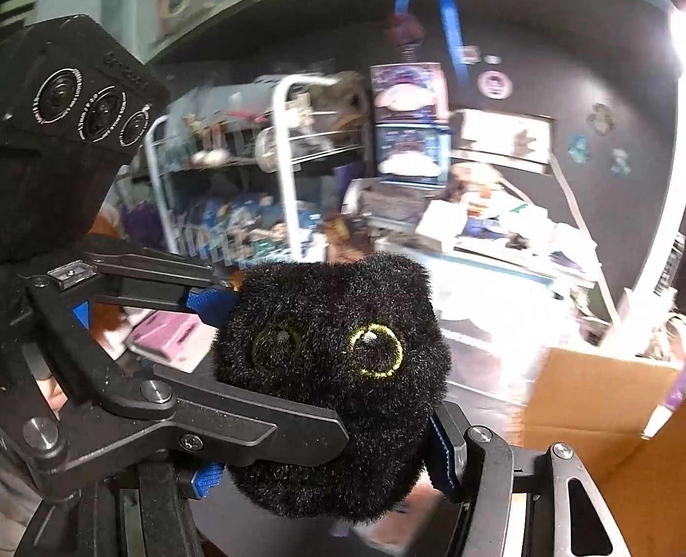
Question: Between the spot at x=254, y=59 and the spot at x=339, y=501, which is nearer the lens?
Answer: spot at x=339, y=501

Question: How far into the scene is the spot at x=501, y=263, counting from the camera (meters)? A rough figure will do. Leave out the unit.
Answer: 0.35

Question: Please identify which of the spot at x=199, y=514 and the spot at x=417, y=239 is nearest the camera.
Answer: spot at x=199, y=514

